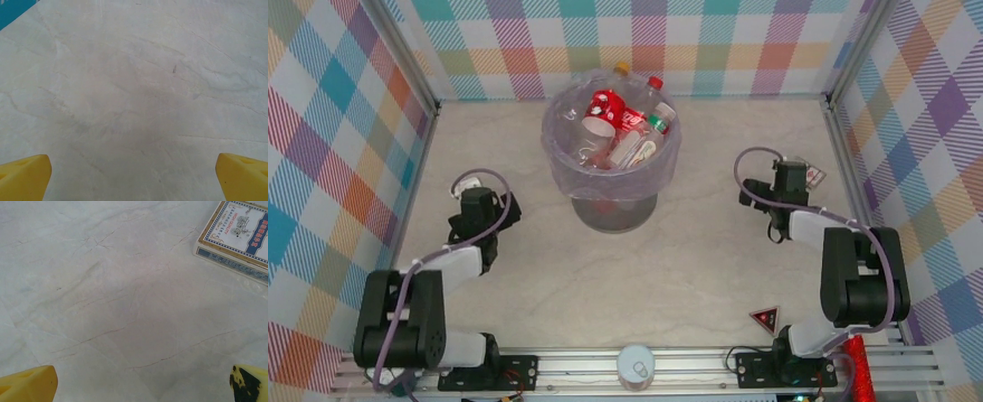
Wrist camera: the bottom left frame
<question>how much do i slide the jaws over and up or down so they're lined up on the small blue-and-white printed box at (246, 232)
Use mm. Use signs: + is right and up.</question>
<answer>[+87, +66]</answer>
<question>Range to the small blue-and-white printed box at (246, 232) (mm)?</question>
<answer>144</answer>
